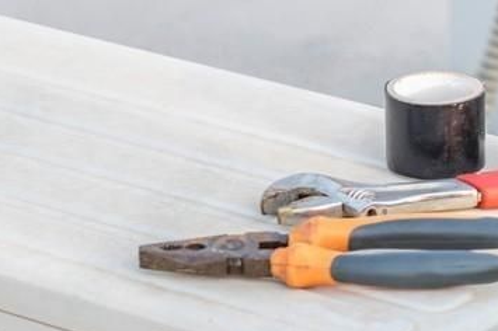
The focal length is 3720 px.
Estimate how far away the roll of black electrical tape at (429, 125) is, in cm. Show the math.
Endpoints: (435, 71), (435, 179)
True size ≈ 6.6 cm
Size in pixels = 179 - 71 = 108 px
Depth = focal length * true size / size in pixels = 3720 * 6.6 / 108 = 227.3 cm
